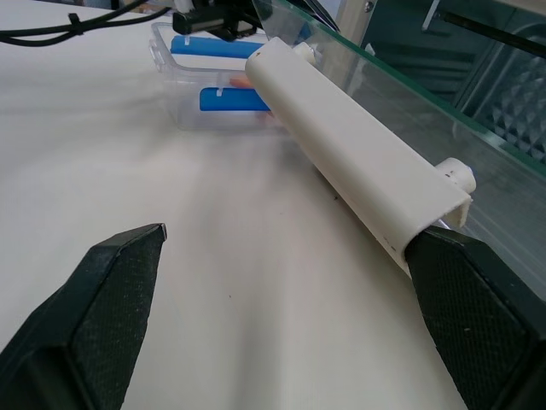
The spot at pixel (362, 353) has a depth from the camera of 19.2 centimetres.
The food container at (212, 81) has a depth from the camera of 28.1 centimetres.
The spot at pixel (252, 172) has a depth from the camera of 31.0 centimetres.
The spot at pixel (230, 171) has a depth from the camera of 30.7 centimetres.
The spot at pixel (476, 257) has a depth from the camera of 6.9 centimetres.
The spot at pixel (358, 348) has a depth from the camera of 19.4 centimetres.
